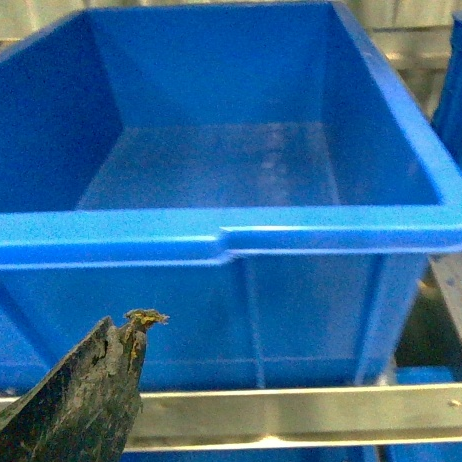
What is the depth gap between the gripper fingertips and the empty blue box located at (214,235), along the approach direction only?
6.3 centimetres

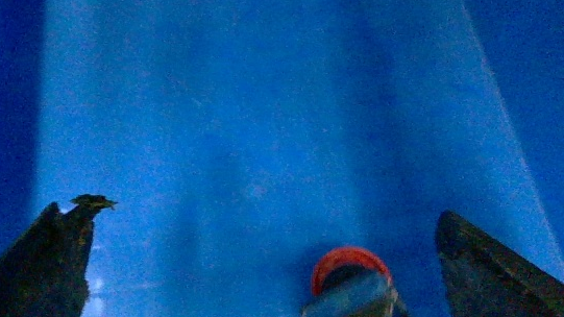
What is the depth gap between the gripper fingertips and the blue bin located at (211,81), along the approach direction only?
18.2 centimetres

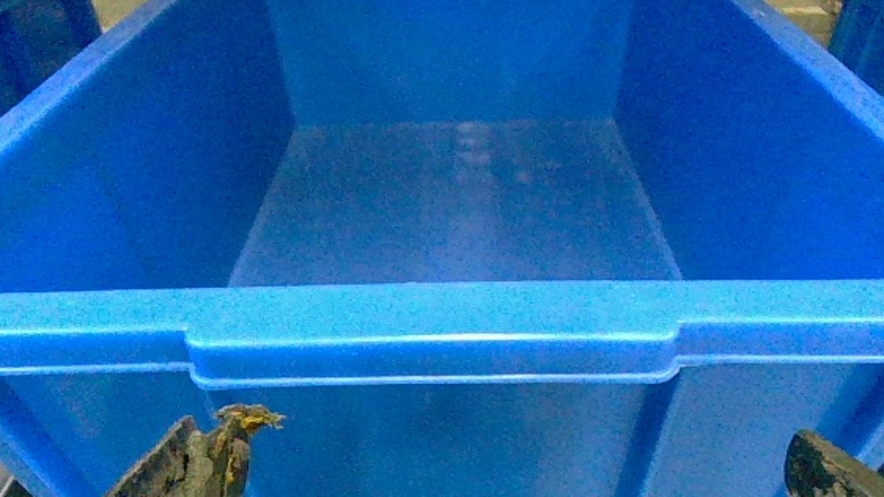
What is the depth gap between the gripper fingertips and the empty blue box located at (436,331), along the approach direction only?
4.8 centimetres

